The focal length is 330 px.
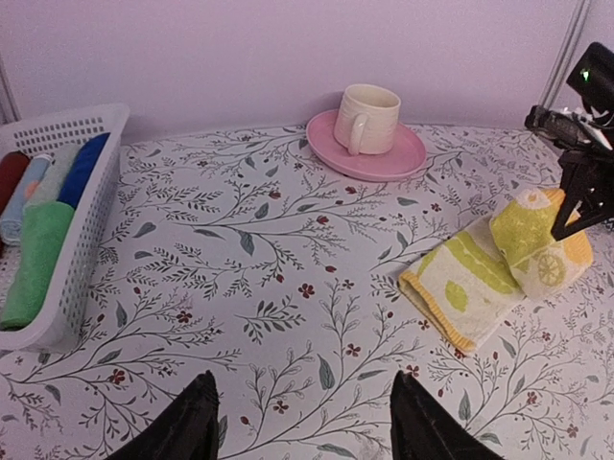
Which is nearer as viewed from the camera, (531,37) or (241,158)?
(241,158)

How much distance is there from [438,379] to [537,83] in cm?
77.0

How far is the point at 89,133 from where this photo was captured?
15.20 inches

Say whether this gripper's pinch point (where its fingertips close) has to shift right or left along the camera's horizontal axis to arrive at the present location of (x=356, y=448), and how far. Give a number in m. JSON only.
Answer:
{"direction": "right", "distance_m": 0.044}

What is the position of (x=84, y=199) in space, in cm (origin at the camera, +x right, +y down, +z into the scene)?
(-19.9, -2.3, 25.1)

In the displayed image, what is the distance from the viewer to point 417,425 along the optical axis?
0.07 m

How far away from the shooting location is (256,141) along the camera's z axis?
0.52 m

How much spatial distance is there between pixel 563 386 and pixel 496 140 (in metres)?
0.54

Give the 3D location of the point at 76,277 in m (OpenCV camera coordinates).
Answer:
(-0.212, 0.049, 0.251)

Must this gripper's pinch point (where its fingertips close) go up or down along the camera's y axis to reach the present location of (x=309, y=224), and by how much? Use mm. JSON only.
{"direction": "up", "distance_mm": 52}

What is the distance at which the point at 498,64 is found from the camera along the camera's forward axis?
1.870ft

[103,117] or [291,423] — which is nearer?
[291,423]

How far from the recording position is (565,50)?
1.820 feet

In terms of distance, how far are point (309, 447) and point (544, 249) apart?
29.8 cm

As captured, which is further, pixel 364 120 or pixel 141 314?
pixel 364 120

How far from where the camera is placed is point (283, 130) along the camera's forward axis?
1.786 ft

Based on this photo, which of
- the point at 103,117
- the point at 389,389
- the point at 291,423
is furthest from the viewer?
the point at 103,117

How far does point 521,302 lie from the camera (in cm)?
34.1

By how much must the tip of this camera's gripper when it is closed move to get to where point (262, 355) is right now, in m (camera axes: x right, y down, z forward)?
(-0.038, 0.067, 0.188)

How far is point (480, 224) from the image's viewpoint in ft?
1.39

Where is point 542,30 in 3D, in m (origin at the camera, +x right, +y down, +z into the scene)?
(0.544, -0.445, 0.516)

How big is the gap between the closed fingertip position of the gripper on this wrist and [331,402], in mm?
194

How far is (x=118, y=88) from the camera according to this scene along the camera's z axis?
43.5 cm

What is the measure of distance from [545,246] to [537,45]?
589mm

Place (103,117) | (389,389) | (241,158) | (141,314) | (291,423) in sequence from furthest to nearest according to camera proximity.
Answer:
(241,158), (103,117), (141,314), (389,389), (291,423)

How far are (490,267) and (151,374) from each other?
1.313 ft

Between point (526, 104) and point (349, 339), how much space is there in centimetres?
77.2
